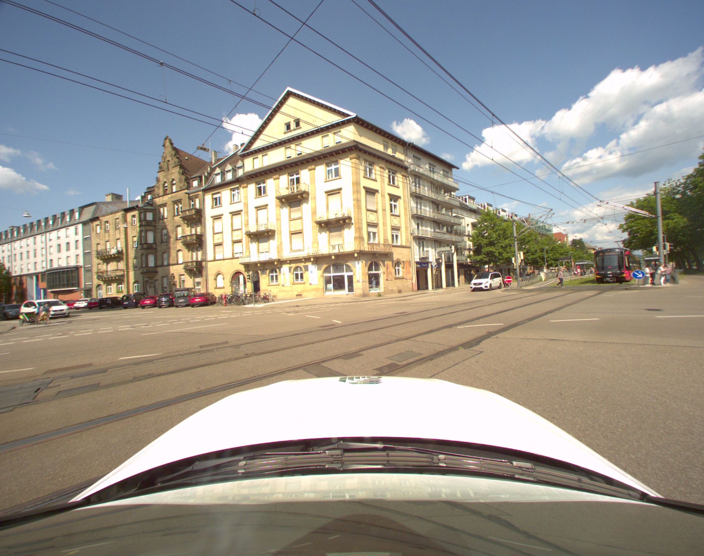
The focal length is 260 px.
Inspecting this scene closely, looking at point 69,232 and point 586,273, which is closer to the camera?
point 586,273

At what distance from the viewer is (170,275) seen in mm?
39338

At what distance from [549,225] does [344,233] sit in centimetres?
2035

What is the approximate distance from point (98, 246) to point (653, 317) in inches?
2714

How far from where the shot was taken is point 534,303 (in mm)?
12735

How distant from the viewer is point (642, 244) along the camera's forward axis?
244 ft

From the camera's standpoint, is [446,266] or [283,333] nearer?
[283,333]

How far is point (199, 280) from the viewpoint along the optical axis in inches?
1463

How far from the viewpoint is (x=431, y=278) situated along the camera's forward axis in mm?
36254

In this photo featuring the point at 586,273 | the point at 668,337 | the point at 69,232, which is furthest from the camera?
the point at 69,232

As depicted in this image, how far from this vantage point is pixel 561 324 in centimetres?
738

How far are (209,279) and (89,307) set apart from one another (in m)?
17.5

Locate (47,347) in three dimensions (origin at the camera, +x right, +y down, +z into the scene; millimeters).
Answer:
(-9935, 2270, 8464)

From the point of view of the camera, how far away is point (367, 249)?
2758 cm

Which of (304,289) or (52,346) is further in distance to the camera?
(304,289)

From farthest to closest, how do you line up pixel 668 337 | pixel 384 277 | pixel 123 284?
pixel 123 284 > pixel 384 277 > pixel 668 337

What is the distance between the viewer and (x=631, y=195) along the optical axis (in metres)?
21.0

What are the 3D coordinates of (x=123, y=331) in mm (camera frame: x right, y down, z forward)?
(-10331, 2420, 11655)

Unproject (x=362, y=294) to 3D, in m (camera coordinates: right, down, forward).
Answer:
(0.54, 1.87, 27.02)

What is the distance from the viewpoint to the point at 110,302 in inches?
1406

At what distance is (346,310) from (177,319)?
417 inches

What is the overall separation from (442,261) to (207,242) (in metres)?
33.2

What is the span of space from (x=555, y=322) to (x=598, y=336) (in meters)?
1.74
